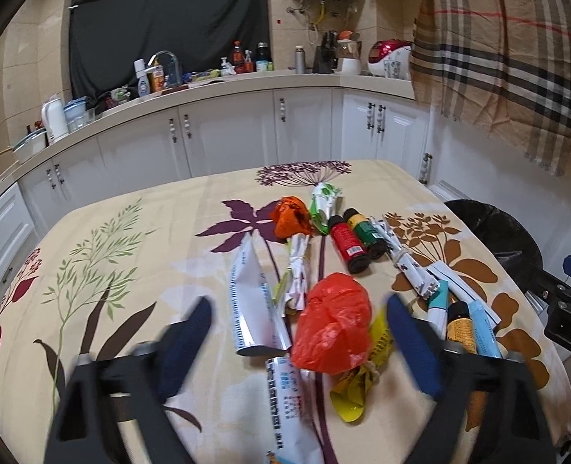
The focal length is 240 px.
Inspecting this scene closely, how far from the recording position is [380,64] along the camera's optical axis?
0.856m

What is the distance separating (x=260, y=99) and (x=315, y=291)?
103.9 cm

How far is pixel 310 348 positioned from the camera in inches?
3.91

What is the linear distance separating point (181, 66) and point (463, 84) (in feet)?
5.139

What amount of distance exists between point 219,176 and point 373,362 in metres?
0.387

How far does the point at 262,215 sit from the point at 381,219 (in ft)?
0.493

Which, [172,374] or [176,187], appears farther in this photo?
[176,187]

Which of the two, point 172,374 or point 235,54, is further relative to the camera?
point 235,54

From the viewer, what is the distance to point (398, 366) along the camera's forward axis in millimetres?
138

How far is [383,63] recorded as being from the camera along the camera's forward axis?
829 millimetres

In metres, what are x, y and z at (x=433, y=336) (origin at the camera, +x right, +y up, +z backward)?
(0.054, -0.039, -0.071)

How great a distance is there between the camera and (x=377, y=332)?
0.140 meters

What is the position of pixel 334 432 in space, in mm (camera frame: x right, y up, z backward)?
(28, -124, -107)

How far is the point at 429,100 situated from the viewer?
0.512 metres

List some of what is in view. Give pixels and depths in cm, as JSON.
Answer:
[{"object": "flowered tablecloth", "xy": [111, 269], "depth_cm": 23.6}, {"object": "white pouch", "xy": [252, 305], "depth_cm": 16.7}, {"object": "orange bag", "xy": [291, 217], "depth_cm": 23.9}, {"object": "crumpled red plastic bag", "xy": [334, 332], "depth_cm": 10.1}, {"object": "printed snack packet", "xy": [291, 414], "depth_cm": 9.7}, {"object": "yellow wrapper", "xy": [358, 387], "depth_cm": 11.8}]

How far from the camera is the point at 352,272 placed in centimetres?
21.2

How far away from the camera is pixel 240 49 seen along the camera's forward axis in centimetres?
124.0

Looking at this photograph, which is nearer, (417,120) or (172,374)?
(172,374)
